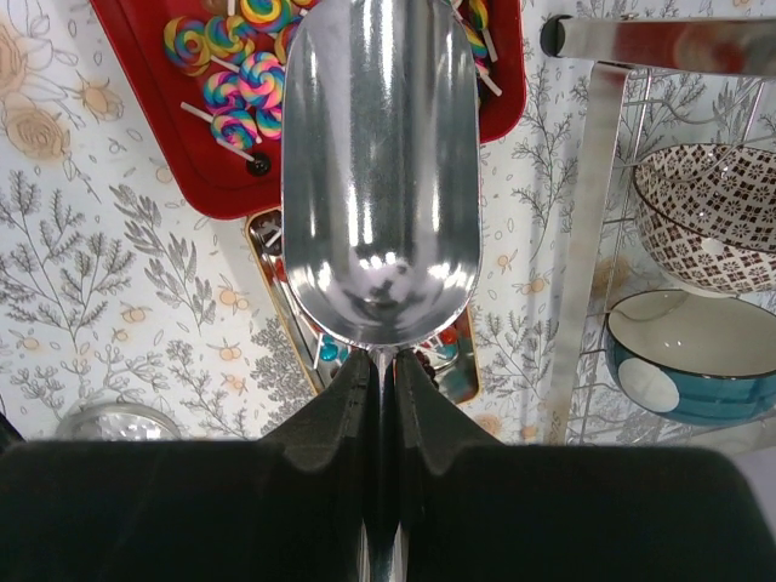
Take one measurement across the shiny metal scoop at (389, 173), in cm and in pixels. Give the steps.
True size ≈ 5.5 cm
Endpoints: (283, 173), (478, 173)
Size in pixels = 478 - 283 = 195 px
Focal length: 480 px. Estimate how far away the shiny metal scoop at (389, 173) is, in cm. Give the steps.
Depth = focal length × true size / size in pixels = 480 × 5.5 / 195 = 13.5 cm
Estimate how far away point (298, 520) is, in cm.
4.2
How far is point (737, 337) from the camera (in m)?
0.318
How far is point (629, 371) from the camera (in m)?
0.317
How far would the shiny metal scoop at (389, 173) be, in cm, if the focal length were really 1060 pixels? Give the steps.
Depth = focal length × true size / size in pixels = 1060 × 5.5 / 195 = 29.9 cm
